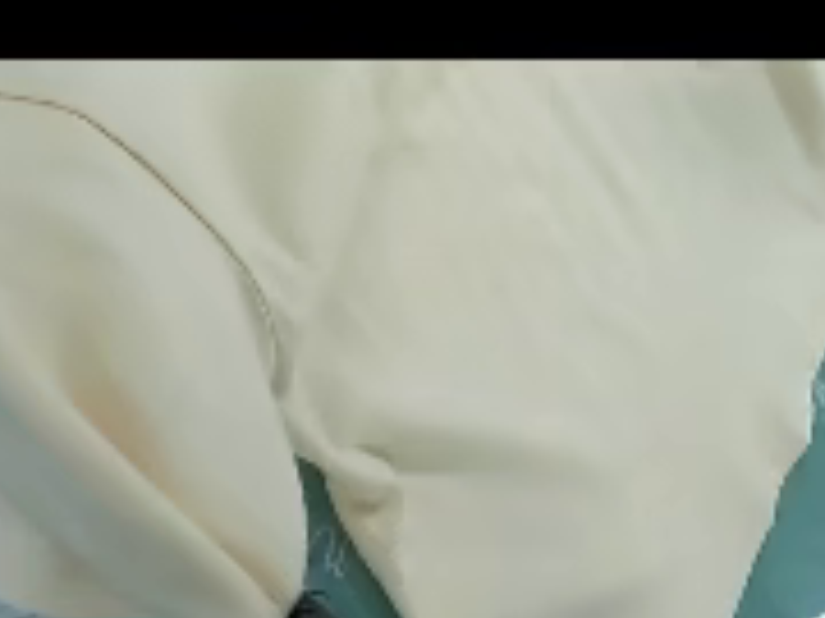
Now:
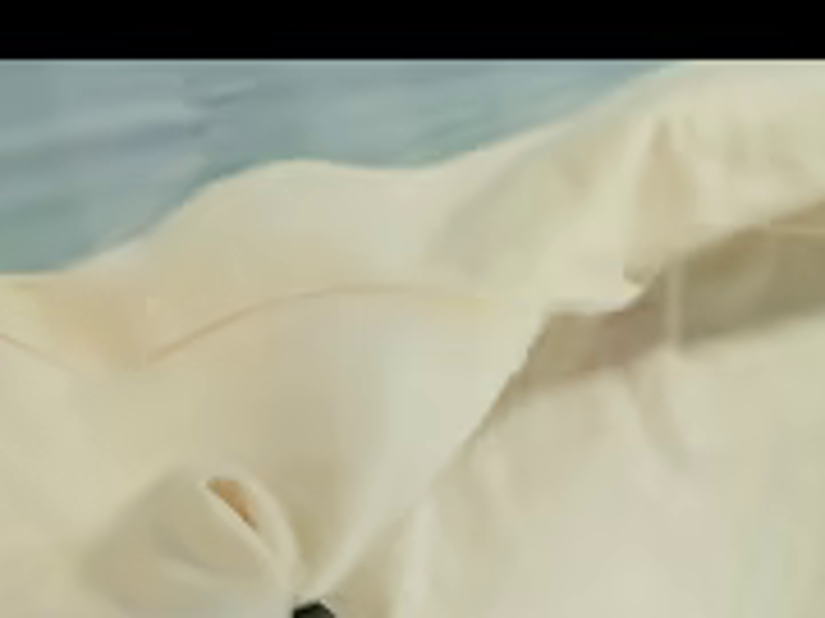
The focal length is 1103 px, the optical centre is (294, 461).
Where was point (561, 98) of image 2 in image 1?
out of view
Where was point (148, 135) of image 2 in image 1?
out of view
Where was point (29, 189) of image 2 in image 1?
out of view
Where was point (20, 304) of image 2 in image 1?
out of view
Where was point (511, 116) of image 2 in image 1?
out of view
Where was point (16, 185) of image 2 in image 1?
out of view
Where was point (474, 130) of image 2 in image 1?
out of view
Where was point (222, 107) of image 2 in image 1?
out of view
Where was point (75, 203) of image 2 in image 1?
out of view
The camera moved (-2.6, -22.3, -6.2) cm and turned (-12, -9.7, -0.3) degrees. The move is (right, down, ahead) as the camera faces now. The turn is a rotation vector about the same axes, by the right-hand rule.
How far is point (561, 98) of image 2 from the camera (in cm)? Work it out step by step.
Same point in image 1: out of view, so can't triangulate
Depth ≈ 39.4 cm
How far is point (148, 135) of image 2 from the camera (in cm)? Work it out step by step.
Same point in image 1: out of view, so can't triangulate
Depth ≈ 32.5 cm
